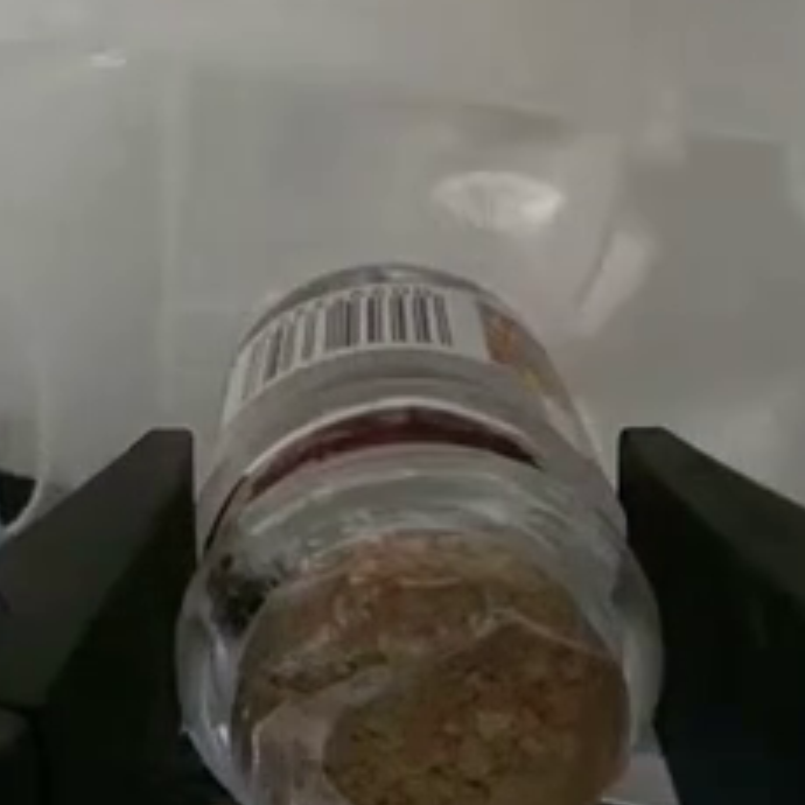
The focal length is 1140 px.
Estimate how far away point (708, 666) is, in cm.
8.3
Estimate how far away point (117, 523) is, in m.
0.084
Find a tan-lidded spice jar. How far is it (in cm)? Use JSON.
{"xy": [407, 582], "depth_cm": 8.2}
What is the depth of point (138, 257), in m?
0.263
